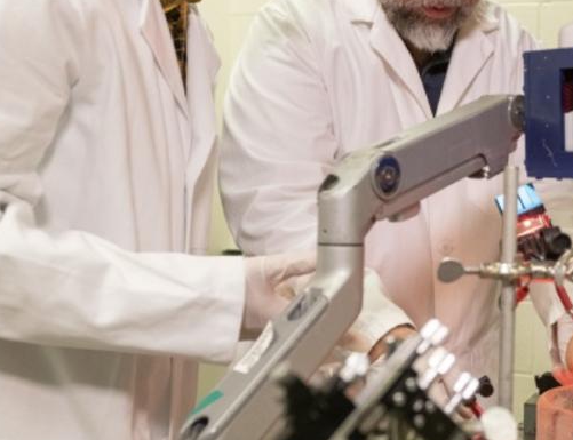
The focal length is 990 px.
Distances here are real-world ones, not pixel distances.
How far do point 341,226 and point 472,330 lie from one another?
944 millimetres

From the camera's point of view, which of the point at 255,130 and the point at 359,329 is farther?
the point at 255,130

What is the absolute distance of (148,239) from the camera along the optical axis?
1126mm

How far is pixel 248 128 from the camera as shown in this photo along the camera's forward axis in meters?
1.64

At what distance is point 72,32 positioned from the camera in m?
1.01

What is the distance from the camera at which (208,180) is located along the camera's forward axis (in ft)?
4.23

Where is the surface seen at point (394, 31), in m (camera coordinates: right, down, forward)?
(0.19, -0.33, 1.73)

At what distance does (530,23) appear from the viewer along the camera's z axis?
110 inches

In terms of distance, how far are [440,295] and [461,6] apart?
0.49m

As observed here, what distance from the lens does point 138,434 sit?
1103 millimetres

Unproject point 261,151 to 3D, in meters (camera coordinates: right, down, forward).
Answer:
(-0.04, -0.11, 1.61)

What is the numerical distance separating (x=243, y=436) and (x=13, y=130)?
1.22 feet

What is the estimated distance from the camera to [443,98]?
1741 mm

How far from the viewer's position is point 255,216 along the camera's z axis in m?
1.54

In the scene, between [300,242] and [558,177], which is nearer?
[558,177]

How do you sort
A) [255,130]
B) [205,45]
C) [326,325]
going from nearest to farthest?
[326,325], [205,45], [255,130]

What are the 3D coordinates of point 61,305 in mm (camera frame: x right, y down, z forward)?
(-204, 78, 909)

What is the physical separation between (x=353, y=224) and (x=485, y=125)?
193 millimetres

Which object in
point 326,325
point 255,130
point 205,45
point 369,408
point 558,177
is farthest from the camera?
point 255,130

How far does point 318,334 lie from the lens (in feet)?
2.55

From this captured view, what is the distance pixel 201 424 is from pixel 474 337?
1.02 meters

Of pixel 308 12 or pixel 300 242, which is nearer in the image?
pixel 300 242

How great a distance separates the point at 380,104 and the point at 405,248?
257 millimetres
